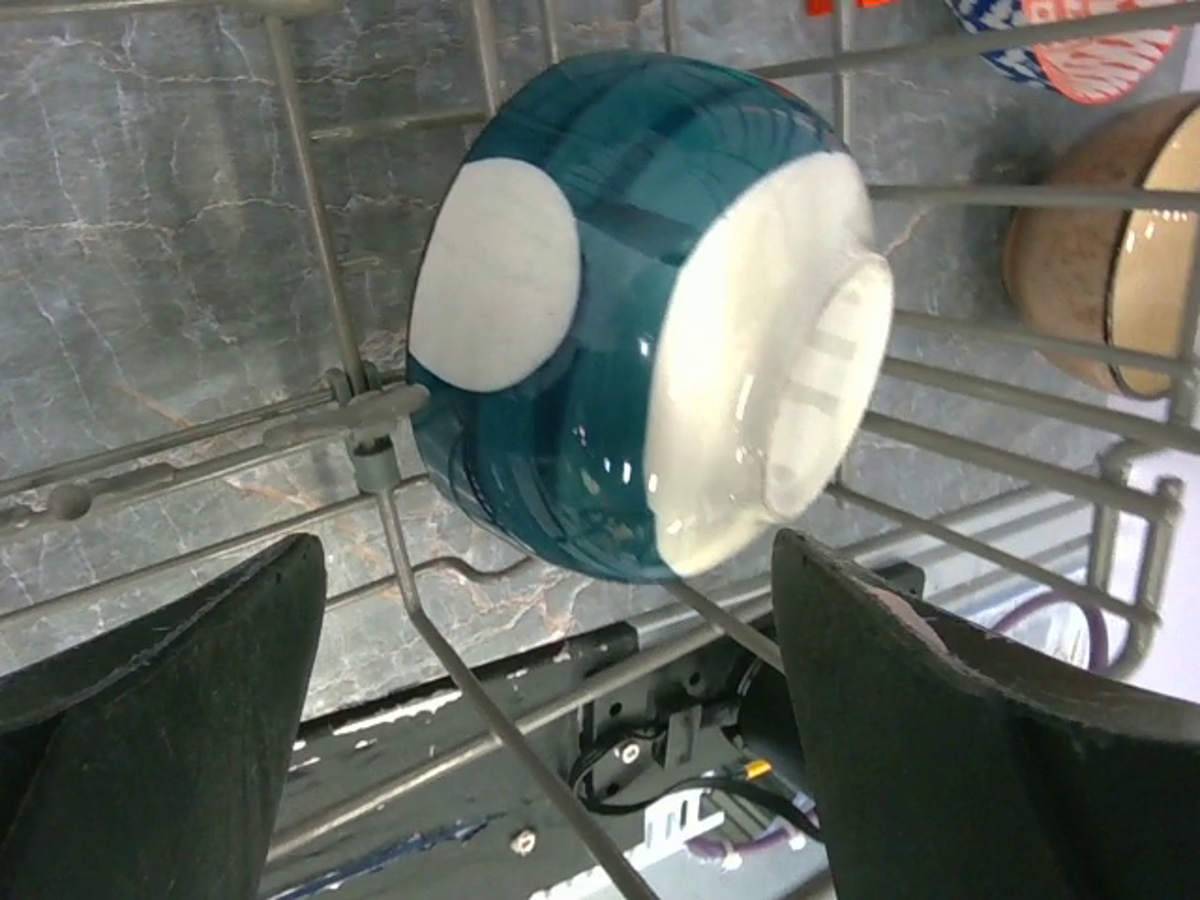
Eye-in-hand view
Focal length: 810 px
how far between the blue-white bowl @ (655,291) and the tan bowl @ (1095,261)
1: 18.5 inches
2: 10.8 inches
2

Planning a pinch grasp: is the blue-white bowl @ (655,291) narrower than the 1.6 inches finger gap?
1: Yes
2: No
2

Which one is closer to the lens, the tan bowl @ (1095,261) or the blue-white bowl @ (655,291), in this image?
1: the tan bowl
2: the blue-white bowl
2

